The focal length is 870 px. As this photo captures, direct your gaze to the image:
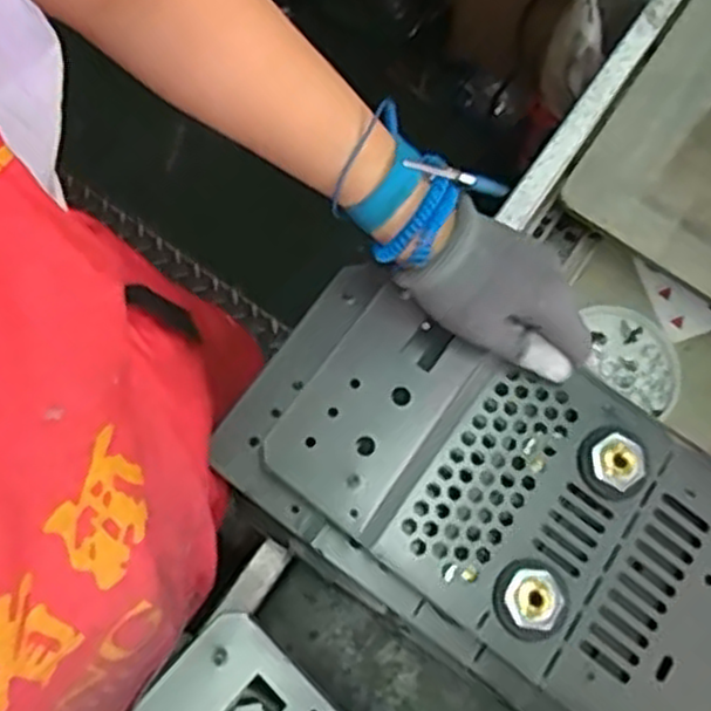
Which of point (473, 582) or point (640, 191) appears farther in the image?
point (640, 191)

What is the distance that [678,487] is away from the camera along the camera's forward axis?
50.3 cm

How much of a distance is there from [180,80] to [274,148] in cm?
5.9

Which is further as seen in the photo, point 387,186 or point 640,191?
point 640,191

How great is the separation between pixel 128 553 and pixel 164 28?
0.778 ft

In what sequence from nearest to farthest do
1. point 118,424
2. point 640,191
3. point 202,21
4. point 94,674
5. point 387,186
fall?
1. point 118,424
2. point 94,674
3. point 202,21
4. point 387,186
5. point 640,191

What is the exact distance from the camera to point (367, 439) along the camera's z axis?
49.7 cm

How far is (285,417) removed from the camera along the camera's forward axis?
501mm

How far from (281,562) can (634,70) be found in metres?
0.47

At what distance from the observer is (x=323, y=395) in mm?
504

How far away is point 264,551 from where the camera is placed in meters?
0.57

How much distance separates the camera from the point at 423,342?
535 millimetres

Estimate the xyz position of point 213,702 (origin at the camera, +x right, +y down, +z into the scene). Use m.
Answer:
(-0.066, 0.157, 0.442)

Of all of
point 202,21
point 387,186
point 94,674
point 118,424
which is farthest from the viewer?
point 387,186

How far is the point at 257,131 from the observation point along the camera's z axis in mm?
439

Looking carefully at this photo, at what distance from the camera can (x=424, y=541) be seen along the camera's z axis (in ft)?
1.61

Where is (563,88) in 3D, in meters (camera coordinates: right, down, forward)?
(0.205, -0.262, 0.822)

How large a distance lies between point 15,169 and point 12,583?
0.13 m

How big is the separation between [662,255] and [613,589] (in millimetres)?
257

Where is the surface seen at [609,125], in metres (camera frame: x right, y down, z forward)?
(0.204, -0.184, 0.675)

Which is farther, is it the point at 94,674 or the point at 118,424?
the point at 94,674

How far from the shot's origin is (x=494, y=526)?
49.5 centimetres

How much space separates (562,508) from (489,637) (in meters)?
0.08
